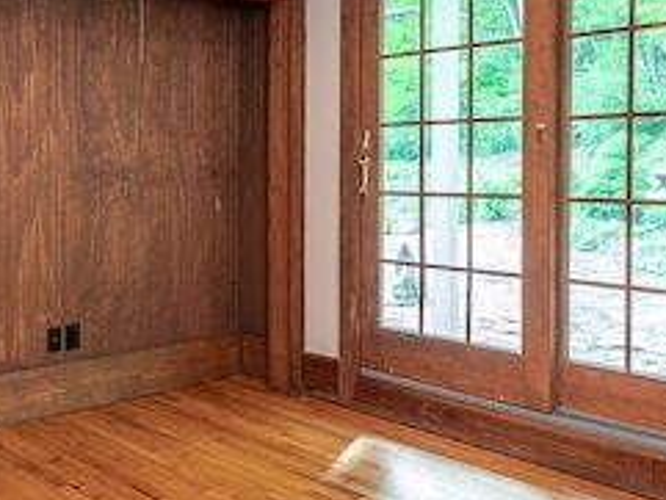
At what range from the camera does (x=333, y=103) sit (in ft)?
14.2

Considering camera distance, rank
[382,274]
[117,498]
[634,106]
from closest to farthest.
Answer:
1. [117,498]
2. [634,106]
3. [382,274]

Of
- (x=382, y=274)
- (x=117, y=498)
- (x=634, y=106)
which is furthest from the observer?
(x=382, y=274)

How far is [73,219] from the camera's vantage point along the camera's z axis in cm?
397

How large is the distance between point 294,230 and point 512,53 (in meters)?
1.43

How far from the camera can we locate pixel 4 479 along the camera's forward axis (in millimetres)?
3103

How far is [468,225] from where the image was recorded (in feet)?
13.2

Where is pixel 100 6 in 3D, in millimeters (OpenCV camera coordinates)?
(-1200, -1262, 3981)

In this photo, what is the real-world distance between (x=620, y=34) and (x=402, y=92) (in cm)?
103

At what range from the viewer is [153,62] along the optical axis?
14.0 ft

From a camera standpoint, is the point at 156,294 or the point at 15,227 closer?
the point at 15,227

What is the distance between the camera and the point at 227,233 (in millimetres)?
4764

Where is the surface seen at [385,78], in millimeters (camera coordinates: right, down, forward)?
(239, -885, 4260)

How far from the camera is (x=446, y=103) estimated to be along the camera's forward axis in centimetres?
405

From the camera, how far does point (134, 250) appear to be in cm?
426

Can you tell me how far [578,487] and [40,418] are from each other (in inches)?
93.3

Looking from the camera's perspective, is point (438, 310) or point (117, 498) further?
point (438, 310)

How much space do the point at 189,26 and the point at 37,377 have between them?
6.84ft

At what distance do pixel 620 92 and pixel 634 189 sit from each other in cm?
40

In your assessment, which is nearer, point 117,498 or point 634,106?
point 117,498

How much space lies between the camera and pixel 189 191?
452cm

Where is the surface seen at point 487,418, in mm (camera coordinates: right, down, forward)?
(636, 731, 3898)

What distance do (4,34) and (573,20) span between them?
8.35ft
